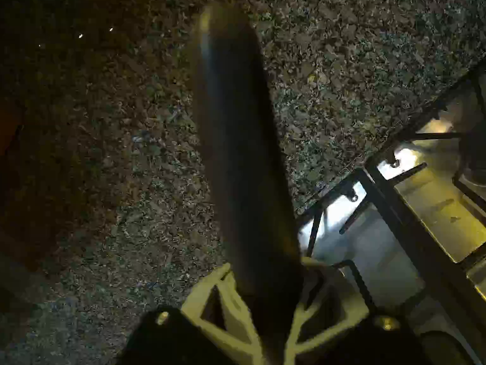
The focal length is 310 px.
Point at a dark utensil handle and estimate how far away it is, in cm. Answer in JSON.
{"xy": [232, 95], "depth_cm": 7.6}
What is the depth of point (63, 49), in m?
0.404
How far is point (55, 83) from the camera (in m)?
0.423
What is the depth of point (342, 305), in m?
0.085
